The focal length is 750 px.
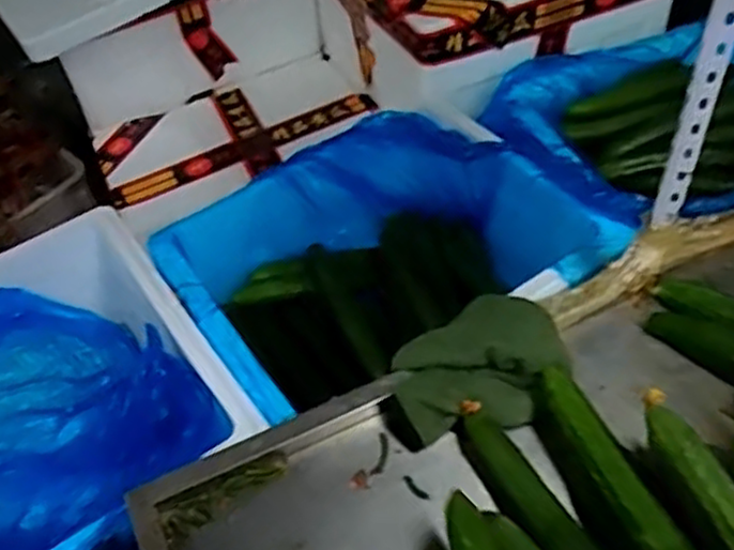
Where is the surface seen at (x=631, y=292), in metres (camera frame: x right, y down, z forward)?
(0.244, 0.016, 0.697)

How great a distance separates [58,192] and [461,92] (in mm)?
1086

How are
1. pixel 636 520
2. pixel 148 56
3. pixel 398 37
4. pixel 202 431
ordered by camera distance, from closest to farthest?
1. pixel 636 520
2. pixel 202 431
3. pixel 398 37
4. pixel 148 56

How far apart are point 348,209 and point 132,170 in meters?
0.425

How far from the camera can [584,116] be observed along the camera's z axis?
104.8 centimetres

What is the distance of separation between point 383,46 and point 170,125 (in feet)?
1.336

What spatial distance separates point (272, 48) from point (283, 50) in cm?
2.1

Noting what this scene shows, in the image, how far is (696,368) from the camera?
0.650 meters

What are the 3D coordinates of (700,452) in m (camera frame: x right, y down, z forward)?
(0.218, 0.116, 0.495)

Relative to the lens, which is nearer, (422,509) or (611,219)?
(422,509)

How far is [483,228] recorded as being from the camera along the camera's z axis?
104.4 centimetres

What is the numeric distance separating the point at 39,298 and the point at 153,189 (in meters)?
0.340

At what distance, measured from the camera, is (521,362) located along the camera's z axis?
602 mm

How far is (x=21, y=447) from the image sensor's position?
893 mm

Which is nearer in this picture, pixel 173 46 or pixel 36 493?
pixel 36 493

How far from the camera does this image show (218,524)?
0.594m

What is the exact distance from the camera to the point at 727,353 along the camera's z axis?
2.054ft

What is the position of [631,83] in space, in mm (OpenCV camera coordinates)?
(370, -267, 1055)

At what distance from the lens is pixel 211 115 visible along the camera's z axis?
130.9cm

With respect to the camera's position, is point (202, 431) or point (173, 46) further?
point (173, 46)

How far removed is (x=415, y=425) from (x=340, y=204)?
0.494 meters

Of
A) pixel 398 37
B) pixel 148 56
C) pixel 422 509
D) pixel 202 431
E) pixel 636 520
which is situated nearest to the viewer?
pixel 636 520

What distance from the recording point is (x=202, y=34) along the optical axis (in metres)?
1.291
